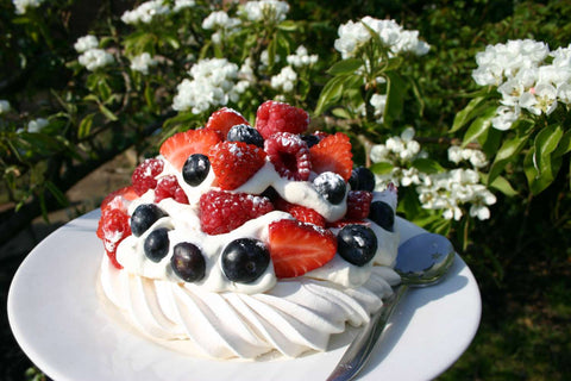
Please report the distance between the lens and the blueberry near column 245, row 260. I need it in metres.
around 0.247 meters
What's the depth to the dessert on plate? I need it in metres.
around 0.255 meters
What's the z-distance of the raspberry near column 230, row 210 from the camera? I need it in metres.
around 0.260 meters
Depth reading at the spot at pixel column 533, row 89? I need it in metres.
around 0.297 meters
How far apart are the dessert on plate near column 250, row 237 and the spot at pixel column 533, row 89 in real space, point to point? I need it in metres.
around 0.128 meters
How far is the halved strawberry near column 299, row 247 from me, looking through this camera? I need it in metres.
around 0.254 meters
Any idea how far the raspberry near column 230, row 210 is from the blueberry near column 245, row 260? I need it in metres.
around 0.022 meters
